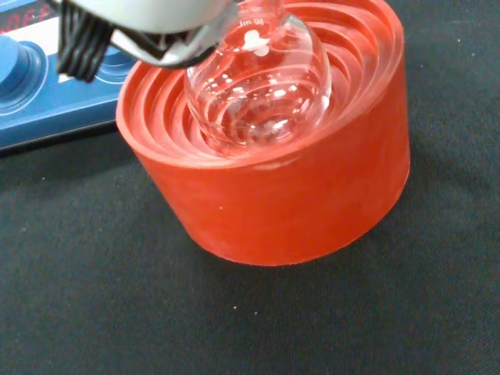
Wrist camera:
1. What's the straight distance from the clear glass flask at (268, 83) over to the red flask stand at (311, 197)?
approx 4.0 cm
